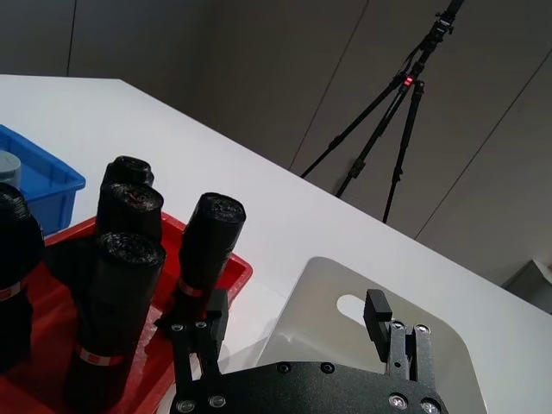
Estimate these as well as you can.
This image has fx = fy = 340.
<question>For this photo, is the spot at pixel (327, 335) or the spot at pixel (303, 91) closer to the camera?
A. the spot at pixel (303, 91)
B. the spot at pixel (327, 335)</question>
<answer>B</answer>
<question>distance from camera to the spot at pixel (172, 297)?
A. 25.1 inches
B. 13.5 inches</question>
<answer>B</answer>
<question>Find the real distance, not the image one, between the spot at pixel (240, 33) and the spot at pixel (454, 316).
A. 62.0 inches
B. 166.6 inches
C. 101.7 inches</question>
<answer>C</answer>
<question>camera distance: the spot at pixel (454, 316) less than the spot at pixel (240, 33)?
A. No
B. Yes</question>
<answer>B</answer>
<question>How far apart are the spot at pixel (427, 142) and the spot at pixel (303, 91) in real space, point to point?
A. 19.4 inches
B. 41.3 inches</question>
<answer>B</answer>
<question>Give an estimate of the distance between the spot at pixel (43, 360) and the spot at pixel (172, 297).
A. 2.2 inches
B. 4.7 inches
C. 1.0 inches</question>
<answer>B</answer>
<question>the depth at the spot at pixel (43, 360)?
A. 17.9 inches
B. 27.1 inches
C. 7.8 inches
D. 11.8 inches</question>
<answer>D</answer>
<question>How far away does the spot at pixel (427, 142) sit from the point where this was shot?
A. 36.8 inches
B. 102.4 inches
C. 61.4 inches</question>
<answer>B</answer>
